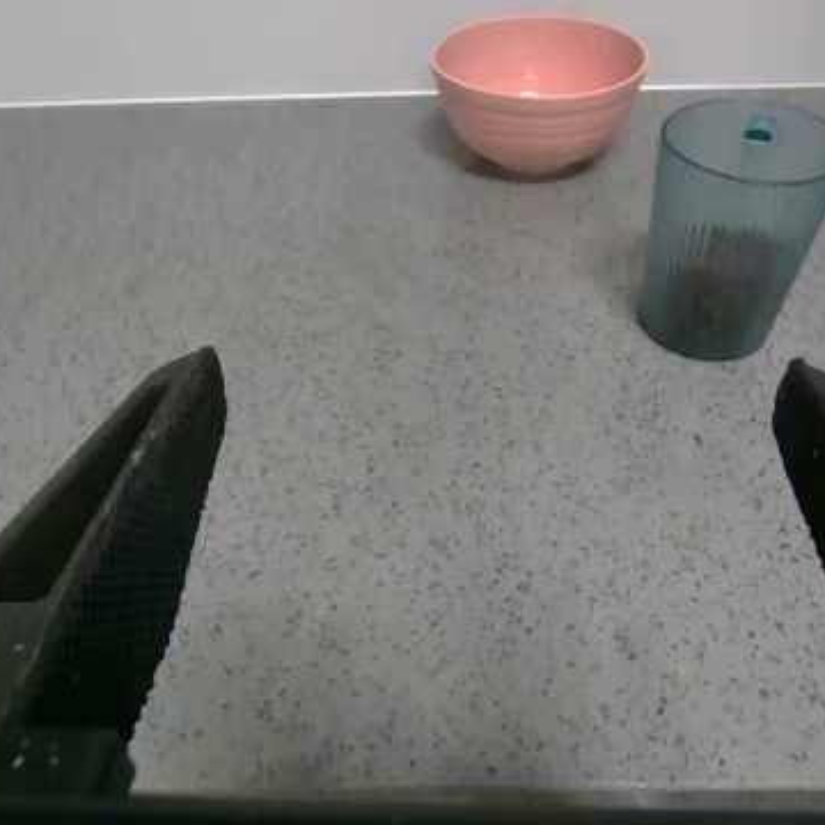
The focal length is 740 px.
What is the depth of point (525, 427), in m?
0.362
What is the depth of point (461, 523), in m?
0.323
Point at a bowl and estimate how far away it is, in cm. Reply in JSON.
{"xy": [541, 76], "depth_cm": 56.8}
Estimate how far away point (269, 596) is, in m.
0.300
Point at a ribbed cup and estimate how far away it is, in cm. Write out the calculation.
Location: (755, 159)
Opposite edges: (729, 358), (762, 101)
Span in the image = √((762 - 729)² + (358 - 101)²) = 259 px
True span ≈ 13.0 cm
Distance from the camera = focal length · true span / span in the image = 740 · 13.0 / 259 = 37.1 cm
